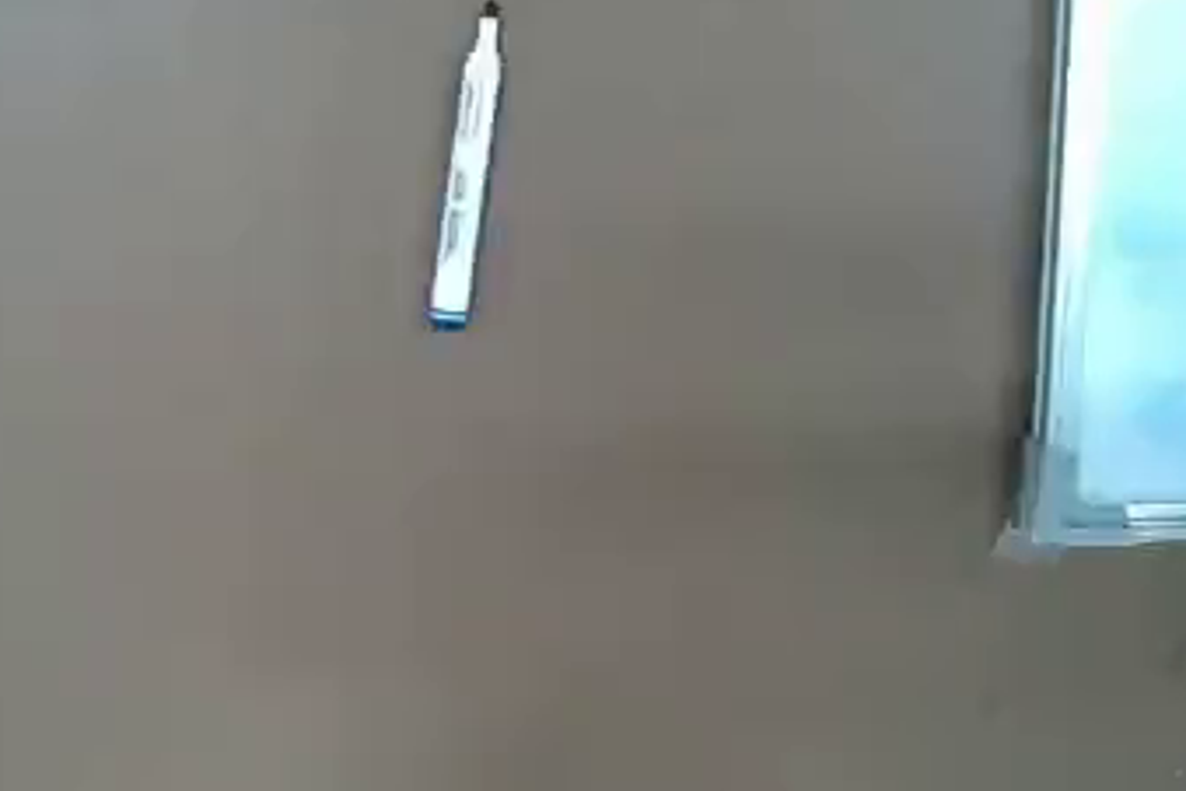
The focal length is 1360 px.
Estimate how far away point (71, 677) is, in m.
0.628
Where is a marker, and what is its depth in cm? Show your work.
Location: (484, 71)
Edges: (446, 328), (494, 6)
Size in the image = sqrt((494 - 446)^2 + (328 - 6)^2) = 326 px
Actual size: about 13.6 cm
Depth = focal length * actual size / size in the image = 1360 * 13.6 / 326 = 56.7 cm
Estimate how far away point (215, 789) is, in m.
0.636
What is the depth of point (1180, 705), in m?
0.618
